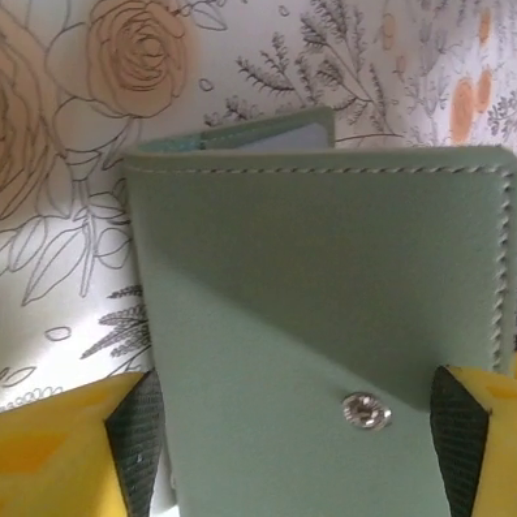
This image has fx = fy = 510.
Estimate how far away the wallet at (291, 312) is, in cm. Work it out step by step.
True size: about 7.7 cm
Edges: (149, 312), (516, 312)
Apparent size = 516 - 149 = 367 px
Distance from the camera = focal length * true size / apparent size = 510 * 7.7 / 367 = 10.7 cm
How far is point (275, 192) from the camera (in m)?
0.10
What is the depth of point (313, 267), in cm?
9.9
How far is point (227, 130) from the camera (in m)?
0.13
